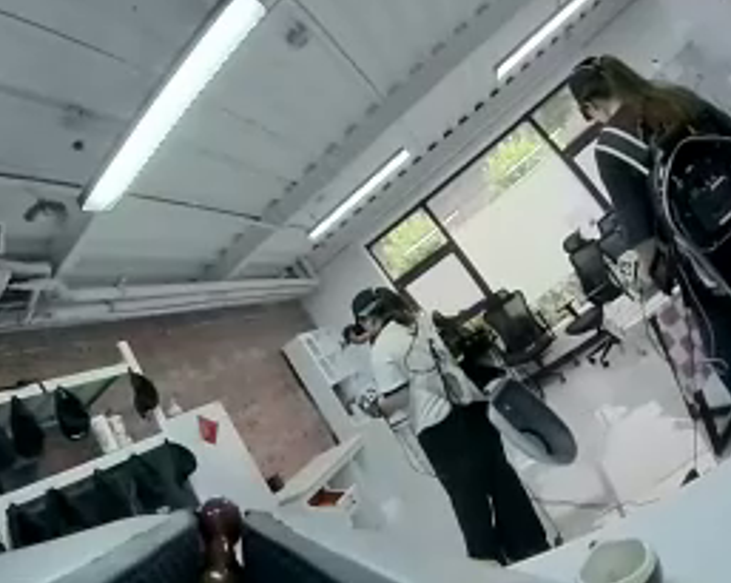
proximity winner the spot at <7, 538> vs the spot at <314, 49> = spot at <7, 538>
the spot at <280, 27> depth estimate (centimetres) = 222
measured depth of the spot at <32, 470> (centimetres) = 134
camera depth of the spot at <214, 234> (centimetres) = 387
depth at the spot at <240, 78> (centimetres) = 237
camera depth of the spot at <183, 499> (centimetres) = 188
